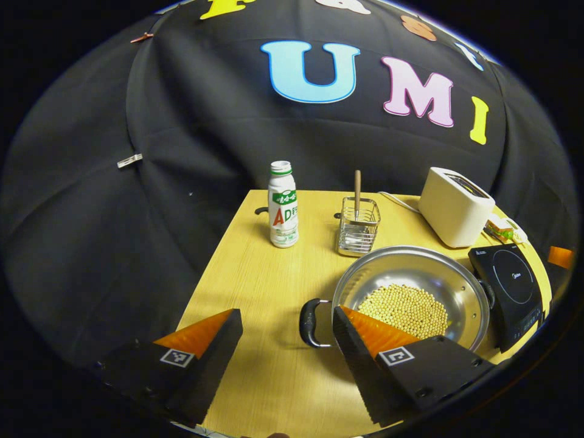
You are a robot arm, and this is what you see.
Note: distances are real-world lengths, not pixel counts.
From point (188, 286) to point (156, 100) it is 34.6 in.
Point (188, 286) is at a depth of 28.7 in.
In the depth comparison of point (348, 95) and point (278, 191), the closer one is point (278, 191).
